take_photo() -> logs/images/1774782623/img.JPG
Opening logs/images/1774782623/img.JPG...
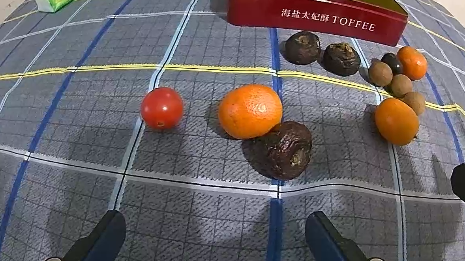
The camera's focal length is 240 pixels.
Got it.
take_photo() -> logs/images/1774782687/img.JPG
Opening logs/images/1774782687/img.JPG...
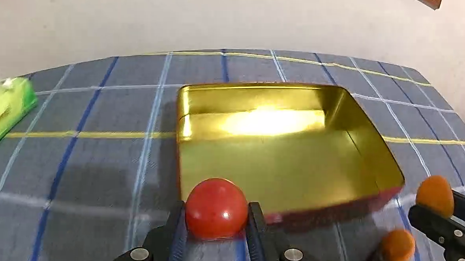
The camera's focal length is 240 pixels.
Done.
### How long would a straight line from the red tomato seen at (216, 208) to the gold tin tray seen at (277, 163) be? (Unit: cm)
18.5

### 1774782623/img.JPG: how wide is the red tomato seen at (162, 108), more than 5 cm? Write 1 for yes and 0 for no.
0

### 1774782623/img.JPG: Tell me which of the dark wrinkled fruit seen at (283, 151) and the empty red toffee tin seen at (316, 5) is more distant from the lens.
empty red toffee tin

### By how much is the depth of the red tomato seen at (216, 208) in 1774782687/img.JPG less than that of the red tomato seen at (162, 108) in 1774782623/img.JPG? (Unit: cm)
5.5

